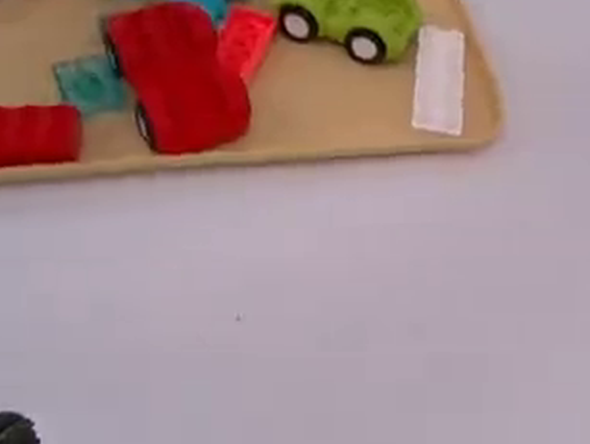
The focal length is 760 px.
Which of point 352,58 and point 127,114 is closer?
point 127,114

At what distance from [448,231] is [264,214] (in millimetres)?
104

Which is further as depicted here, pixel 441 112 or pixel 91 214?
pixel 441 112

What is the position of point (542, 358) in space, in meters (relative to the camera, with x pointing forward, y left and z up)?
(0.376, -0.126, -0.070)

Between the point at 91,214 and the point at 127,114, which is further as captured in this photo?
the point at 127,114

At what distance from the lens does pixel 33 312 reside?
38.8 centimetres

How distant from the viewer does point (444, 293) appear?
397 mm

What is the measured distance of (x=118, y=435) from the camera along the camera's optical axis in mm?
353

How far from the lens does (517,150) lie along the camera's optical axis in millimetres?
458

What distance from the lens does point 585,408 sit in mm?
360

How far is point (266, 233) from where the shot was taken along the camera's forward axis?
41.7 cm

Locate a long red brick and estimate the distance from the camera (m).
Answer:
(14, 137), 0.422 m

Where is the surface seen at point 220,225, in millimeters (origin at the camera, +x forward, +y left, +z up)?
(420, 39, -2)

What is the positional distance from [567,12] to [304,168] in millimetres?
256

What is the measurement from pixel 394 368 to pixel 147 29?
24.4 centimetres

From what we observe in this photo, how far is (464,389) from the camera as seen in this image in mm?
366

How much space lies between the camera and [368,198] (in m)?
0.432

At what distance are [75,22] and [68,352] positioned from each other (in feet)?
0.777
